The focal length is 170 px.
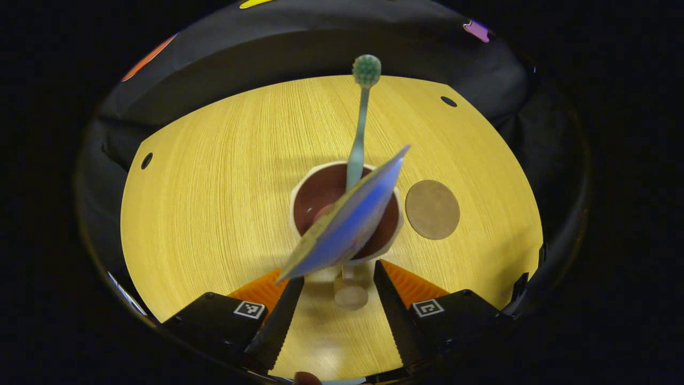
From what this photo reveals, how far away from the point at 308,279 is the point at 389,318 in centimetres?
10.8

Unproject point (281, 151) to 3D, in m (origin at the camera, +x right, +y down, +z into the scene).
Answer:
(-0.086, -0.074, 0.230)

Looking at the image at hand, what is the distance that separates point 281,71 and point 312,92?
180mm

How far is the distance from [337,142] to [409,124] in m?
0.143

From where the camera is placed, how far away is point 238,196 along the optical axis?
20.1 cm

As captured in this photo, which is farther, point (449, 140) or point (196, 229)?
point (449, 140)

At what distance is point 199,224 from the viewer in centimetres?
18.1

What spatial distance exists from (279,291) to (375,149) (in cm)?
22.8

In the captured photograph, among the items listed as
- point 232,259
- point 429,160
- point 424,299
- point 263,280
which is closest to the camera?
point 424,299

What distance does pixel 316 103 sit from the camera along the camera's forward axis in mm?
273

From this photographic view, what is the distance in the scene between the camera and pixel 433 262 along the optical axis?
182 millimetres

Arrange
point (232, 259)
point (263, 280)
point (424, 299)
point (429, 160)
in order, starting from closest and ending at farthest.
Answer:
point (424, 299)
point (263, 280)
point (232, 259)
point (429, 160)

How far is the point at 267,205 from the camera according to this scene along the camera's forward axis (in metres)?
0.200

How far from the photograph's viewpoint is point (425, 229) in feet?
0.639

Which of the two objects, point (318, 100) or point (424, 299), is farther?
point (318, 100)

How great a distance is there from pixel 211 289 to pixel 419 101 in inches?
21.57

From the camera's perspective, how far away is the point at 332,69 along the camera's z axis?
344 mm

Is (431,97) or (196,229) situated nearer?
(196,229)

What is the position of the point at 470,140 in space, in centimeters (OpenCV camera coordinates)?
(28.2, -13.9, 27.3)

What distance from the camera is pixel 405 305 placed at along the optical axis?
67 mm

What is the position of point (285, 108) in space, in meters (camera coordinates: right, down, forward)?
(-0.102, -0.185, 0.266)

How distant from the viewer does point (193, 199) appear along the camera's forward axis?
193mm

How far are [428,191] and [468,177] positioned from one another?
0.105m
